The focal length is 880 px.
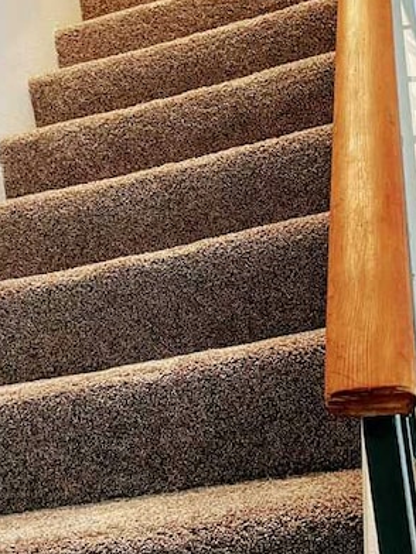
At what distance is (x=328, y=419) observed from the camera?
1385mm

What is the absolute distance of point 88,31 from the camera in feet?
9.20

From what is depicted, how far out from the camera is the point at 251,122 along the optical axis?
2117mm

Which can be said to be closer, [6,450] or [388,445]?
[388,445]

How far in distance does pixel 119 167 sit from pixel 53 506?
3.35 feet

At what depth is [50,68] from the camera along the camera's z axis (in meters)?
2.77

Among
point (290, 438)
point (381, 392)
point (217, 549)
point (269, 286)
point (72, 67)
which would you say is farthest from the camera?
point (72, 67)

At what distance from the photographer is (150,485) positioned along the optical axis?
146 centimetres

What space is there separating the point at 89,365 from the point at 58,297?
0.50 feet

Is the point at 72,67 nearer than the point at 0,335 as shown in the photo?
No

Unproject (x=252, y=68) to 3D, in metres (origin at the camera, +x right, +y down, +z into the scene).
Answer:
(0.11, -0.53, 2.34)

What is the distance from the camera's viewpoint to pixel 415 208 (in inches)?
46.6

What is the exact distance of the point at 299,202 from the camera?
1867 mm

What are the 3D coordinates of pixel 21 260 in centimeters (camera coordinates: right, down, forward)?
(-43, -4, 208)

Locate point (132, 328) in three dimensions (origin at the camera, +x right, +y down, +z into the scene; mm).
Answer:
(-150, 103, 1744)

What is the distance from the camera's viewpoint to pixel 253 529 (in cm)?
116

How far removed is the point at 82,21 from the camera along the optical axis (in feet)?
9.91

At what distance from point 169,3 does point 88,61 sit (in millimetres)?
295

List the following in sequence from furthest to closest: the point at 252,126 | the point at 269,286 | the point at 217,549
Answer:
1. the point at 252,126
2. the point at 269,286
3. the point at 217,549

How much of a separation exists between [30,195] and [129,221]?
0.34 metres

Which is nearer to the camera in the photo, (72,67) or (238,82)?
(238,82)

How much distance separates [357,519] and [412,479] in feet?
1.76

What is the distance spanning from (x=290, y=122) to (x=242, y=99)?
13 centimetres
